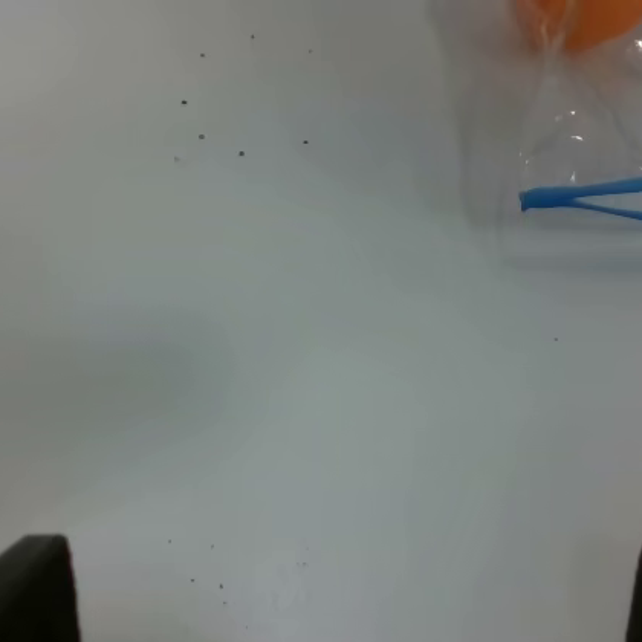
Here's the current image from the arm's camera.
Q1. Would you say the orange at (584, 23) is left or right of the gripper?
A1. right

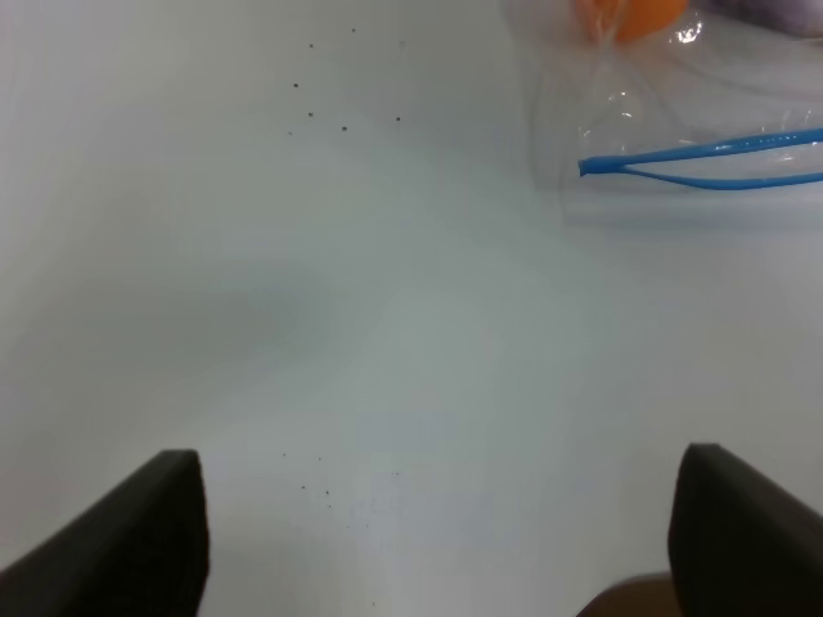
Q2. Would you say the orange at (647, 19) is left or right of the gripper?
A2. right

